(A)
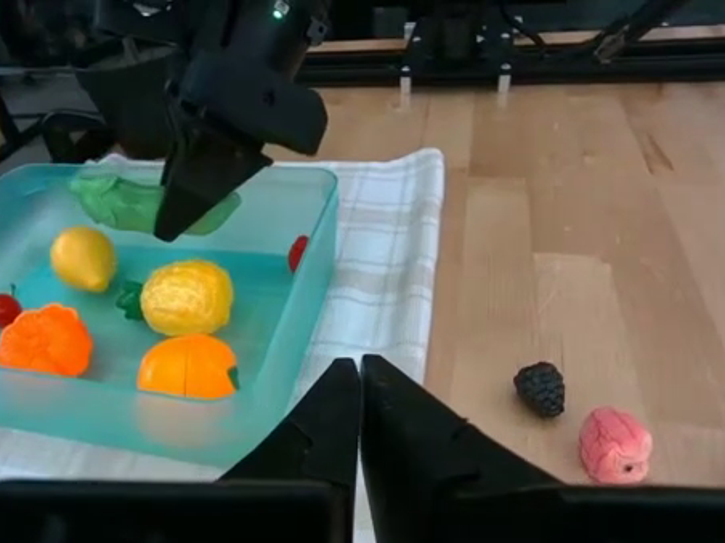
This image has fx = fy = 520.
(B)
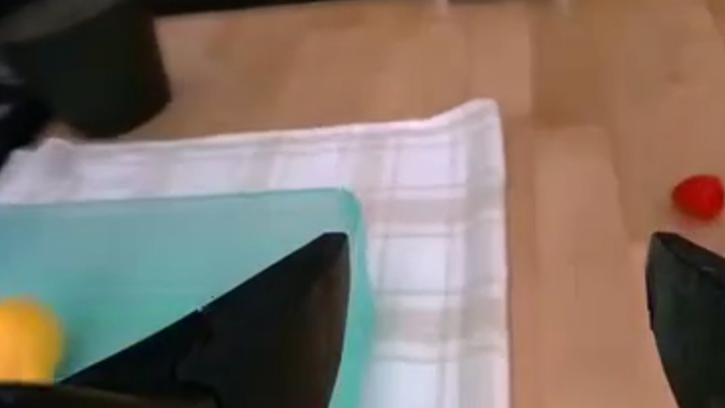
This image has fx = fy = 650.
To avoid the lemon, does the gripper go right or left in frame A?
right

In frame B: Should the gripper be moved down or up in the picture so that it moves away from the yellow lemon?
up

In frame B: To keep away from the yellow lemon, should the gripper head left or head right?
right

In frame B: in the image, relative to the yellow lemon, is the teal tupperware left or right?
right

